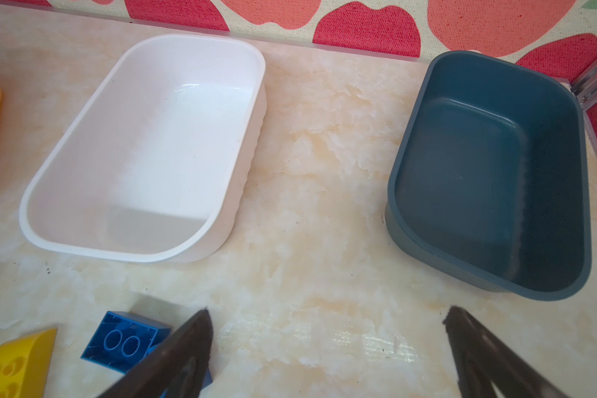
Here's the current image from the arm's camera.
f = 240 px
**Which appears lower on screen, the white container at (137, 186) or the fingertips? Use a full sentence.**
The fingertips are lower in the frame.

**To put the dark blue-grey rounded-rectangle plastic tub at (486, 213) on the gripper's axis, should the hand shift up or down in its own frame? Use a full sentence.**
In the gripper's own frame, the vertical direction toward the dark blue-grey rounded-rectangle plastic tub at (486, 213) is down.

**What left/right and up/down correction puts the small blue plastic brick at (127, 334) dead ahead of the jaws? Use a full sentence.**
To face the small blue plastic brick at (127, 334) head-on, the hand should translate 16.2 cm to the left and 10.3 cm down.

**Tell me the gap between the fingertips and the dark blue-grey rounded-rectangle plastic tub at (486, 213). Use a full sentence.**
The distance from the fingertips to the dark blue-grey rounded-rectangle plastic tub is 24.8 cm.

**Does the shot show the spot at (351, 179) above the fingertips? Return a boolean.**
True.

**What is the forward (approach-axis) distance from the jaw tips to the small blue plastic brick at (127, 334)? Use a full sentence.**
For the fingertips to be even with the small blue plastic brick at (127, 334), the arm must advance 6.5 cm.

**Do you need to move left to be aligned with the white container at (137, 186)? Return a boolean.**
True

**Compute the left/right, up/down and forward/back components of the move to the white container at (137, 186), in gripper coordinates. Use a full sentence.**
The fingertips will meet the white container at (137, 186) after a gripper-frame move of 21.0 cm to the left, 3.6 cm down and 17.9 cm forward.

